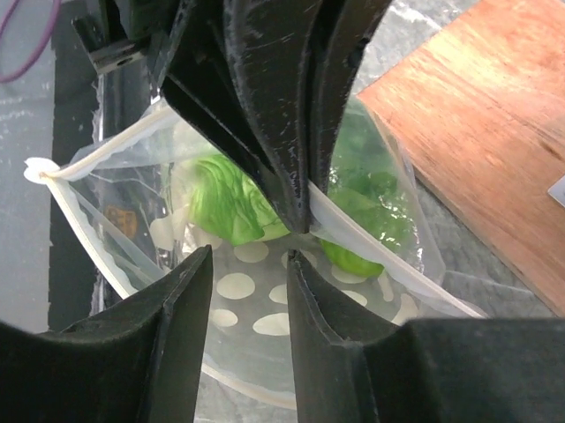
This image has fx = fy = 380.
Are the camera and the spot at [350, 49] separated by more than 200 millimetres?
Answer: No.
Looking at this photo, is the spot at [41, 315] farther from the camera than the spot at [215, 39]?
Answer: Yes.
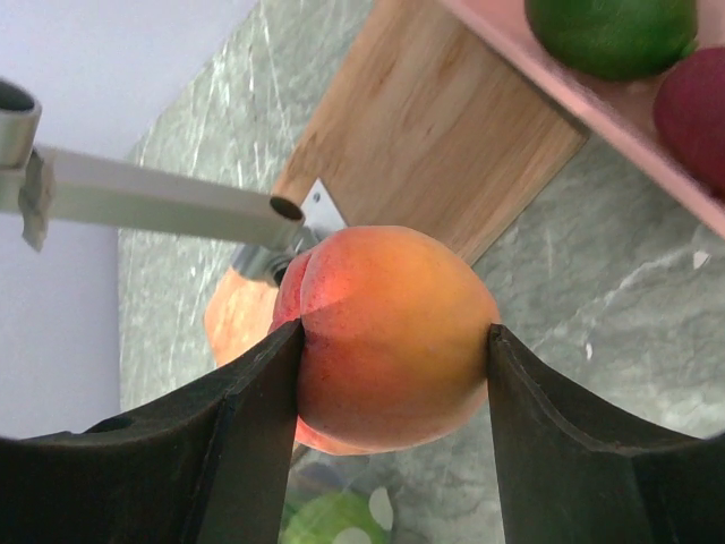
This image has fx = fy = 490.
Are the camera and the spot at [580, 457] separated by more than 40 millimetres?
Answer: Yes.
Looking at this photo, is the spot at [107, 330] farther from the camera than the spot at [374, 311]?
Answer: Yes.
